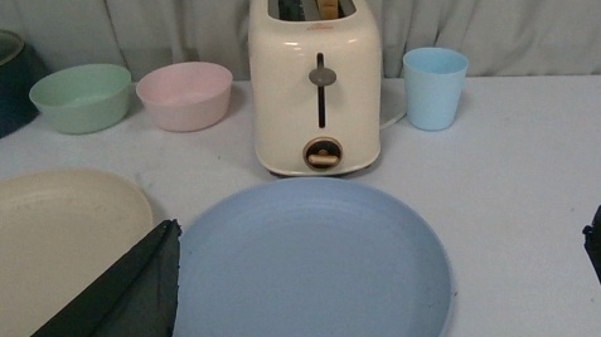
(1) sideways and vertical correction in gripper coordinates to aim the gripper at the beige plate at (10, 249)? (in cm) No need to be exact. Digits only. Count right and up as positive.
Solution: -28, -25
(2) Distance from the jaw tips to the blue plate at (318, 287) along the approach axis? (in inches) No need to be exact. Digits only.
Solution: 8
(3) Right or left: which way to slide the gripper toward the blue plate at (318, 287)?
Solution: left
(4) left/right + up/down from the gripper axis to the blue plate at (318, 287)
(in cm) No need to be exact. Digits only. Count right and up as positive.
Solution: -1, -26
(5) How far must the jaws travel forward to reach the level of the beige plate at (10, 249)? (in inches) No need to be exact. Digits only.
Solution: 9
